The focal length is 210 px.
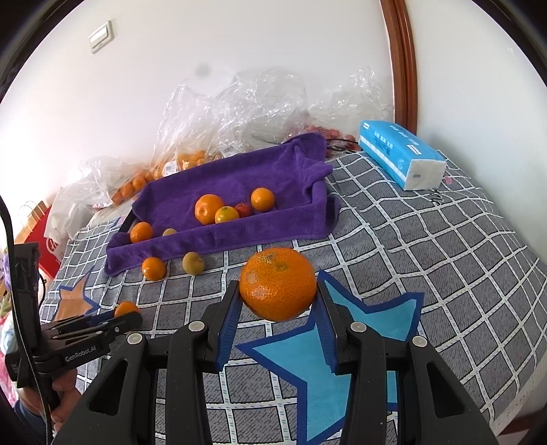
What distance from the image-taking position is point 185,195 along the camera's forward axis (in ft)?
1.224

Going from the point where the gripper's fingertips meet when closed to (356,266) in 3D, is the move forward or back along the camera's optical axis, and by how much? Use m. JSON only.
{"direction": "forward", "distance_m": 0.069}

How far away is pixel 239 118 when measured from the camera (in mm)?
376

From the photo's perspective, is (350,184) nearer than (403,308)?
No

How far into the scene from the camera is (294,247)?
0.769ft

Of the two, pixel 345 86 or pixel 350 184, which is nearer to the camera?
pixel 350 184

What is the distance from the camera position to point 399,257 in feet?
0.632

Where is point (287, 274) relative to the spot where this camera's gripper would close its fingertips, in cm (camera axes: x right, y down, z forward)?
(0.3, -1.6, -2.8)

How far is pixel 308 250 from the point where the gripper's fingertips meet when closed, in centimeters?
10.7

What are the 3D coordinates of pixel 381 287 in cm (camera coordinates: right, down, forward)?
(9.6, 5.0, 17.5)

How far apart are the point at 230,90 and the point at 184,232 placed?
382 mm

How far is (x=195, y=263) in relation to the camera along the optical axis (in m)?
0.225

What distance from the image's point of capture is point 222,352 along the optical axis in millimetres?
70

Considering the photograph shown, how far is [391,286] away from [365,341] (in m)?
0.123

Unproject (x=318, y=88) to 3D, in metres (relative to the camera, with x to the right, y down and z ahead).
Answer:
(0.103, -0.371, 0.439)

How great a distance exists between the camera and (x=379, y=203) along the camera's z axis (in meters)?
0.249

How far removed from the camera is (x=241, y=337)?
0.169 meters

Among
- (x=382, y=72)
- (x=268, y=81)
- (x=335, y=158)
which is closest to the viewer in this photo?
(x=268, y=81)

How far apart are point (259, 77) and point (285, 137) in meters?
0.150

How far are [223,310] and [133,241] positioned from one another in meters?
0.272

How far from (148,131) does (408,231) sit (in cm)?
64.0

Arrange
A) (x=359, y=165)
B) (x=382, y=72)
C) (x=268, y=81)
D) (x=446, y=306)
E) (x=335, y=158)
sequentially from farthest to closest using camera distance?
1. (x=382, y=72)
2. (x=335, y=158)
3. (x=359, y=165)
4. (x=268, y=81)
5. (x=446, y=306)

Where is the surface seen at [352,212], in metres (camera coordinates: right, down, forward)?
(0.091, -0.026, 0.245)

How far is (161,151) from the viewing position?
0.441 m

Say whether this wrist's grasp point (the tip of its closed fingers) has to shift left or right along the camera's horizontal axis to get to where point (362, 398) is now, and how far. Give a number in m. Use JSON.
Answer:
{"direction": "right", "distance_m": 0.023}

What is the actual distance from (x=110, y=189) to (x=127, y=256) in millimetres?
280
